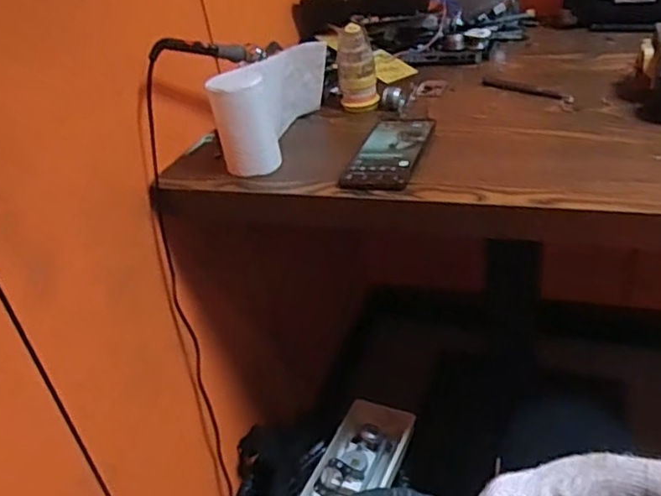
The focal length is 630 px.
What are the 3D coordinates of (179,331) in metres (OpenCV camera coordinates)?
(-0.190, 0.104, 0.797)

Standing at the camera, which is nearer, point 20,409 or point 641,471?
point 641,471

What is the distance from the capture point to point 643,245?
3.758 ft

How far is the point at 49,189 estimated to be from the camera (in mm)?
586

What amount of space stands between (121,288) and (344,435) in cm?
43.6

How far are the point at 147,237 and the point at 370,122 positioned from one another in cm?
30.0

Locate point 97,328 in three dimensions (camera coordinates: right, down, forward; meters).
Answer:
(-0.252, 0.087, 0.691)

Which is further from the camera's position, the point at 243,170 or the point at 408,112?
the point at 408,112

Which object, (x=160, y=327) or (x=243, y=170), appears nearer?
(x=243, y=170)

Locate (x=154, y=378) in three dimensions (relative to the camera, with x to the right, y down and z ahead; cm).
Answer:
(-21.7, 16.1, 78.6)

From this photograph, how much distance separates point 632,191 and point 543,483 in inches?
14.53

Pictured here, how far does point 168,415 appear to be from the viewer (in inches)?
32.09

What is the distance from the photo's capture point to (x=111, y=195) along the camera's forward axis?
657 mm

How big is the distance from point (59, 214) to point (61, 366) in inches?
6.64

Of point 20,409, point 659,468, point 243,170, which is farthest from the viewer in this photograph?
point 243,170

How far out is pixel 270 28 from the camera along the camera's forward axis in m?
0.908

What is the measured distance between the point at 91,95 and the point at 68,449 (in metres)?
0.363

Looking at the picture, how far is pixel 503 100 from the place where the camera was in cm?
77.0

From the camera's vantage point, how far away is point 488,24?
0.973 meters

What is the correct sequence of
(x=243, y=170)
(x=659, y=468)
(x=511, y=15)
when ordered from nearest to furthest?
(x=659, y=468) < (x=243, y=170) < (x=511, y=15)

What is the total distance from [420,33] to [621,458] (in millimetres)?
834

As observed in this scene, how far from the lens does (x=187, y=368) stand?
82.2 centimetres

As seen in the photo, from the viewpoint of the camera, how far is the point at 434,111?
2.508 feet
